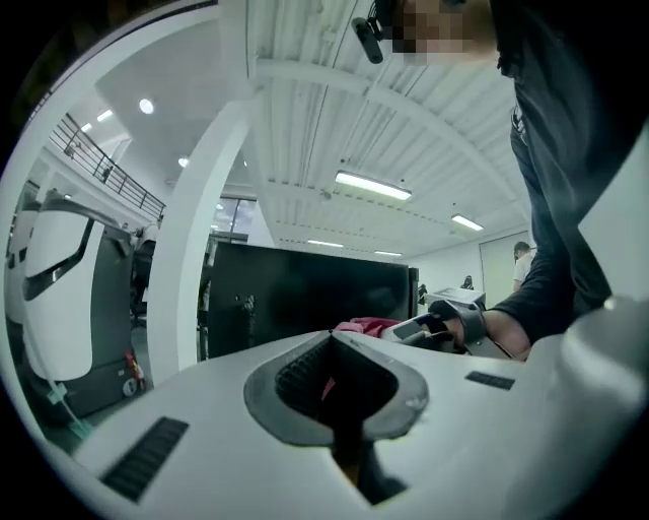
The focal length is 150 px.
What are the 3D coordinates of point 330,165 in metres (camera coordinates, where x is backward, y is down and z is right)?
(-2.163, -1.374, 0.034)

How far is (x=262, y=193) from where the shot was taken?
257.3 cm

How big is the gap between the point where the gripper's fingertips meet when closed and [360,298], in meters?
0.15

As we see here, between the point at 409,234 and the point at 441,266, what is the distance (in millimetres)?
1954

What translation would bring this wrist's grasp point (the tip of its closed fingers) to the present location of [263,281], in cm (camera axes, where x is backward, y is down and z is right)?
(-10.1, -1.3, -10.2)

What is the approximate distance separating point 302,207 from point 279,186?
94.2 centimetres

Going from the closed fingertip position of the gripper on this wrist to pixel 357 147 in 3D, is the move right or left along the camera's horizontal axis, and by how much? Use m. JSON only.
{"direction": "right", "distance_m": 0.389}

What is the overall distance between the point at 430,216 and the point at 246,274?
419.7cm

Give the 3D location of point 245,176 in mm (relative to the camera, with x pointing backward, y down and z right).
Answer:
(-5202, -3058, -3208)

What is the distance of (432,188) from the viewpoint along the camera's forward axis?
2323 mm

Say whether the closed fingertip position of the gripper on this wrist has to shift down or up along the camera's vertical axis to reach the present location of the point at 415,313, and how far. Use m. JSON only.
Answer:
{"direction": "down", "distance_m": 0.074}

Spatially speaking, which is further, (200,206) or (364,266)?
(200,206)

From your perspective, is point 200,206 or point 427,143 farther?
point 427,143

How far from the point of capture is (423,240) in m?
4.52

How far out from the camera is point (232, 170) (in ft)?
15.82

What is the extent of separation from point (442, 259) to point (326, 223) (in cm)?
429.0

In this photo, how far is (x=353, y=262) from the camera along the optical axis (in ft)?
0.85

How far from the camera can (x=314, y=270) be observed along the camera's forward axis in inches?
9.34

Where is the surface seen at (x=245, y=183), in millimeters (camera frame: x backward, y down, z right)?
(-5569, -2937, -3391)

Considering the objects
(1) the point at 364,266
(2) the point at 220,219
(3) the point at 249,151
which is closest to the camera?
(1) the point at 364,266

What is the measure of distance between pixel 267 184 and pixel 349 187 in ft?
4.95

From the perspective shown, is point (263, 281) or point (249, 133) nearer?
point (263, 281)

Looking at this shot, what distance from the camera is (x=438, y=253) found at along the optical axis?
16.037 feet

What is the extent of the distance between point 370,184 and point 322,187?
1046 mm

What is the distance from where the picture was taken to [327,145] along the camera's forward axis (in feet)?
5.94

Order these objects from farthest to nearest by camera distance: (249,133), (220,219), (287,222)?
(220,219)
(287,222)
(249,133)

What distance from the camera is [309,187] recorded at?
9.053 feet
